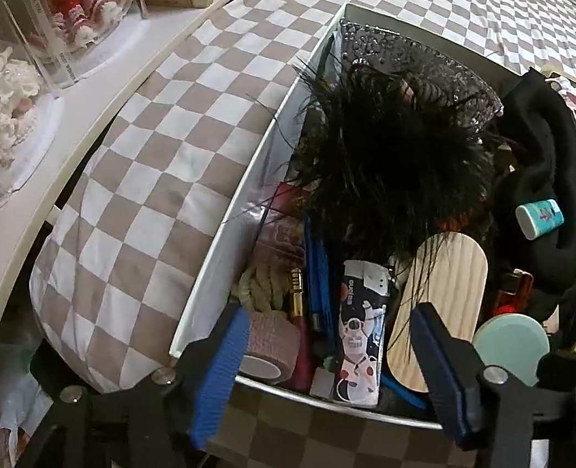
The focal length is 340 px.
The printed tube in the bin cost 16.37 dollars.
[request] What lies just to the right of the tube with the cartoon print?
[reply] A flat, tan oval object with rounded ends lies to its right.
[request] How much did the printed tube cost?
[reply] 16.37 dollars
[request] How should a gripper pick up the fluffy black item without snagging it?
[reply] Gather it gently and lift slowly
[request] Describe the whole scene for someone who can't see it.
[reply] An open, pale-rimmed bin full of mixed small items sits on a grey and white checked cloth. Inside are a bushy black hair-like item, a printed tube, a tan oval piece and some slim stick-like items. Dark gripper fingers reach in from the bottom of the view.
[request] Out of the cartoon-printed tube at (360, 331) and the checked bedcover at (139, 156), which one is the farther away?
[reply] The checked bedcover is more distant.
